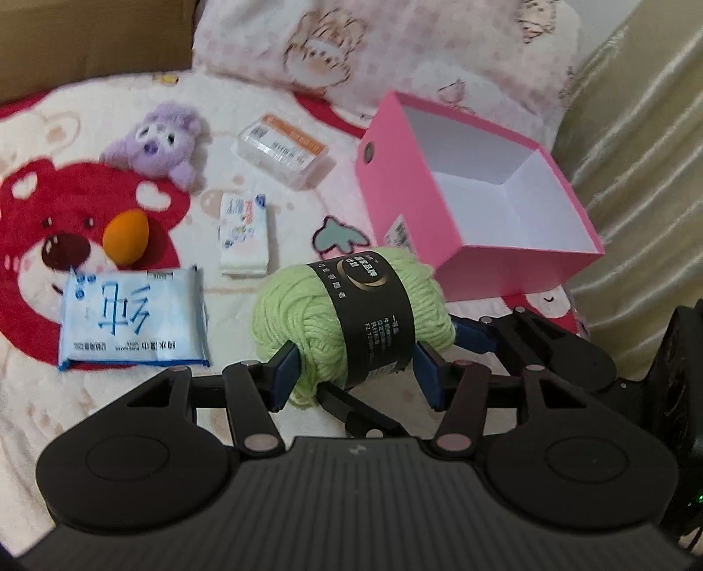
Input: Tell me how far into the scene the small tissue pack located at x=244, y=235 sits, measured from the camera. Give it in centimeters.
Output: 27.1
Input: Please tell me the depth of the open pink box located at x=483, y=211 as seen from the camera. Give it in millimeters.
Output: 452
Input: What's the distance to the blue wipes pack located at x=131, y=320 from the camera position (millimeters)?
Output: 196
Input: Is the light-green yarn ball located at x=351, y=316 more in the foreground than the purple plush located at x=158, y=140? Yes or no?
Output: Yes.
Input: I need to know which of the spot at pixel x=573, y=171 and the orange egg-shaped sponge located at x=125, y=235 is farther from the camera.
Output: spot at pixel x=573, y=171
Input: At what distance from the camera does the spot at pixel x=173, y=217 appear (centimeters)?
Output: 26.7
